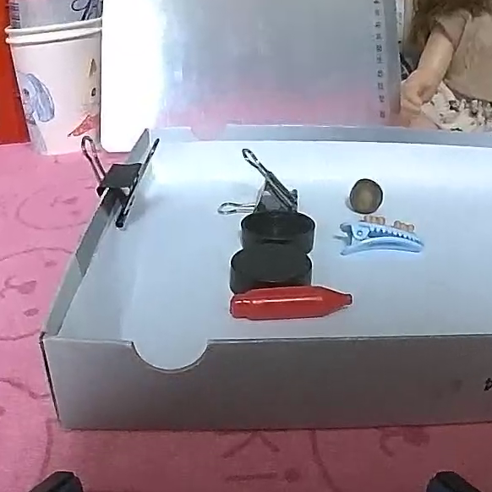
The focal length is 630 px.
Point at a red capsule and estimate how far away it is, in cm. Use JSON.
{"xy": [290, 303], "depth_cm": 23.8}
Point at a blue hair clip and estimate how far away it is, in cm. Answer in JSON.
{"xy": [381, 239], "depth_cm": 29.3}
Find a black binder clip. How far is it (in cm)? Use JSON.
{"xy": [276, 195], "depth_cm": 32.2}
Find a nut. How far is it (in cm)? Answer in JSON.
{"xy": [366, 193], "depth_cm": 32.5}
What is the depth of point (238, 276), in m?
0.252
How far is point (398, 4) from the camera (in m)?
0.462
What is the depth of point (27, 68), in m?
0.408
